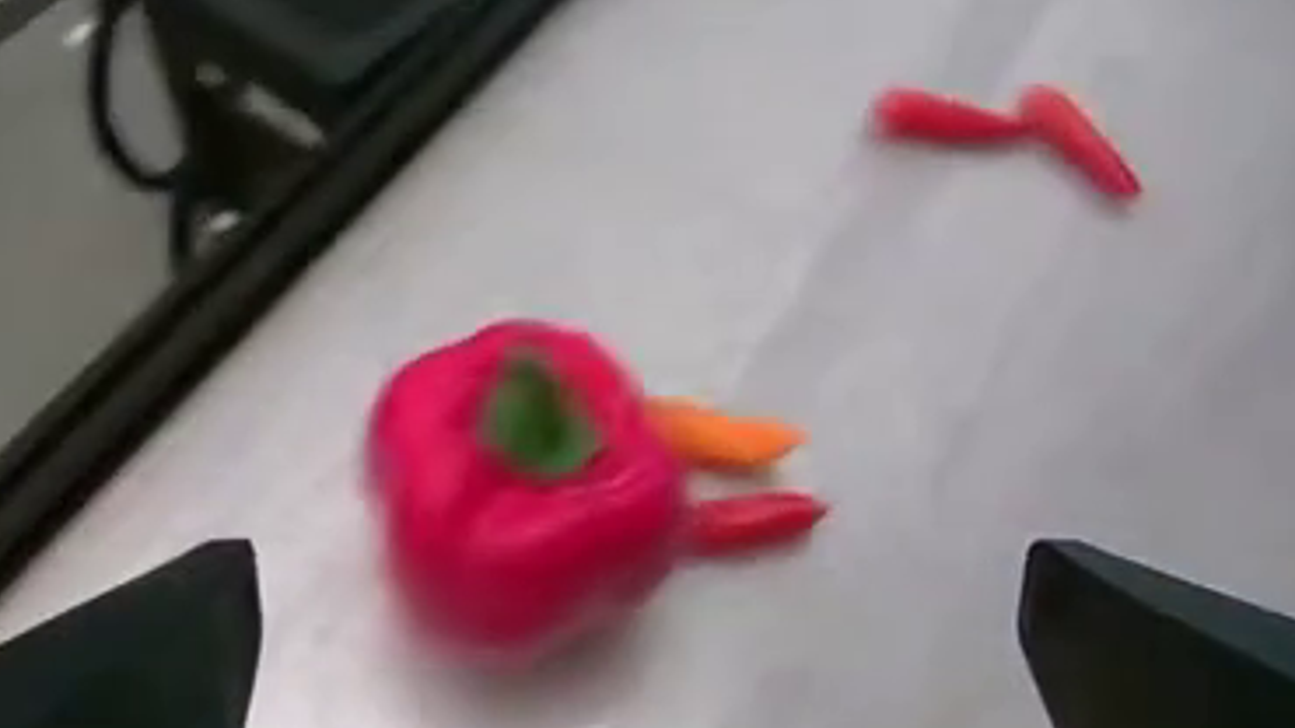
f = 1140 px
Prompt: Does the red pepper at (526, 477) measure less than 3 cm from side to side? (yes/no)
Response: no

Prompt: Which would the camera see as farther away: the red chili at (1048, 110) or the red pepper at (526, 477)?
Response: the red chili

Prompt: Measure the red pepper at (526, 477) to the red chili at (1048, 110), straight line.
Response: 10.8 in

